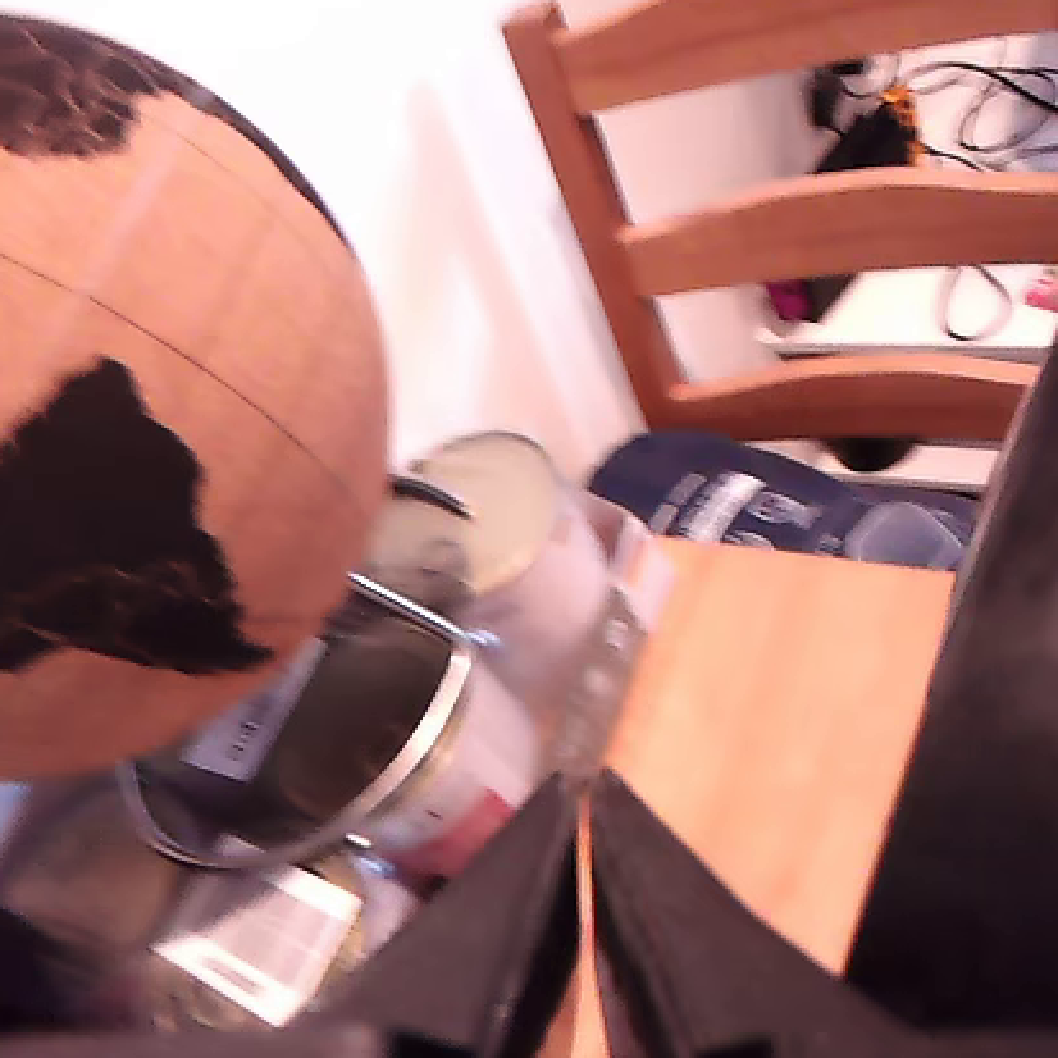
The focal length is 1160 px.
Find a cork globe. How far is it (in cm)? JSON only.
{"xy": [14, 400], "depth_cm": 30.9}
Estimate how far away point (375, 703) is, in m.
0.53
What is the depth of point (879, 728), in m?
0.57
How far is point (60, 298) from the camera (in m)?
0.32
